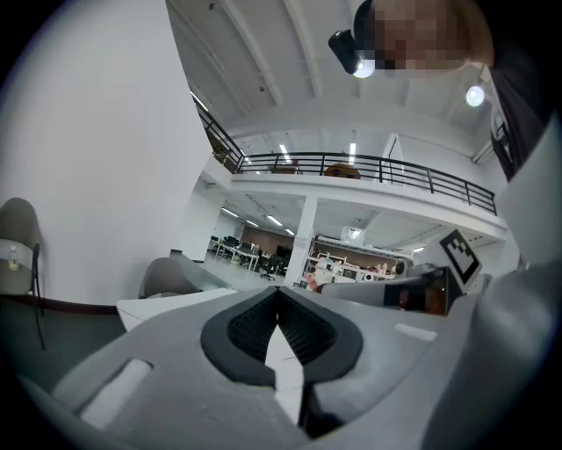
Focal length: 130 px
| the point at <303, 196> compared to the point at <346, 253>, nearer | The point at <303, 196>. |
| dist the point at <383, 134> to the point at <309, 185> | 4.43 meters. |
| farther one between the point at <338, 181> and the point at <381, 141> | The point at <381, 141>. |
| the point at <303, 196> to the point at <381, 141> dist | 4.71 meters. |
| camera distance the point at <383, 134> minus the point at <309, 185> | 1.07 meters. |
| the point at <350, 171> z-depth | 2.95 meters. |
